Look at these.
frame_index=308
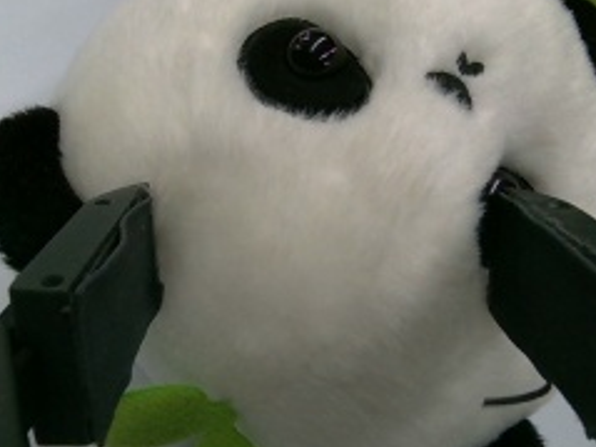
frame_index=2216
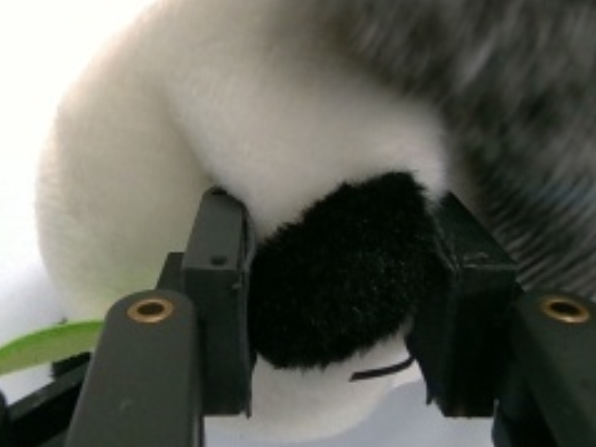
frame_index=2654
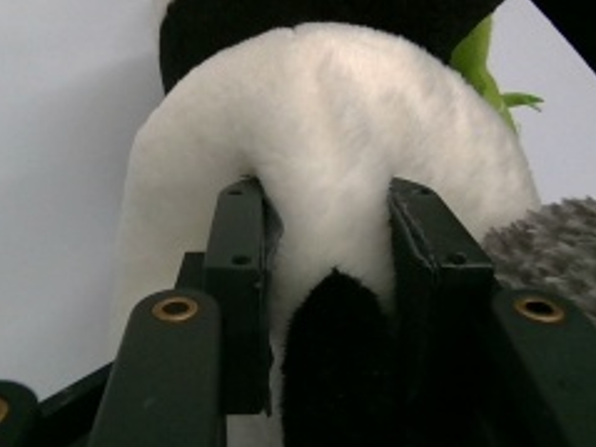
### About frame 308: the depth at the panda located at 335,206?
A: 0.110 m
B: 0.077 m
A: 0.110 m

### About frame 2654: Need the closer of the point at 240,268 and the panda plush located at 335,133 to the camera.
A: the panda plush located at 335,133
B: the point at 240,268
B: the point at 240,268

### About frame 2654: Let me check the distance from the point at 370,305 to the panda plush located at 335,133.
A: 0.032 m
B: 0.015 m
A: 0.032 m

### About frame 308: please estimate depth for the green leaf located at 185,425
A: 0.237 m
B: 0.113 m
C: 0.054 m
B: 0.113 m

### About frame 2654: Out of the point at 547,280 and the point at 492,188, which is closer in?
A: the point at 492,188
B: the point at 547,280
B: the point at 547,280

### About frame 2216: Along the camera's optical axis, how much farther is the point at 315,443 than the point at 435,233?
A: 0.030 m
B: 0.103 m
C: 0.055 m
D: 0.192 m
B: 0.103 m

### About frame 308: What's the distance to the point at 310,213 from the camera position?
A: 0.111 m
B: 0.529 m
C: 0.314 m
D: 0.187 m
A: 0.111 m

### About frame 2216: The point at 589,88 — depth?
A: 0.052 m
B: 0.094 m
B: 0.094 m

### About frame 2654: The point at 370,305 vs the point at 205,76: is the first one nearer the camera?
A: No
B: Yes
B: Yes

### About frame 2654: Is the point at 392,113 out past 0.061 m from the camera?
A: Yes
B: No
A: Yes

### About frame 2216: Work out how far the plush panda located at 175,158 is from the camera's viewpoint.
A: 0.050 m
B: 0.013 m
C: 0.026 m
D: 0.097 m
D: 0.097 m

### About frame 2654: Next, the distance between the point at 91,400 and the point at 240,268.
0.026 m

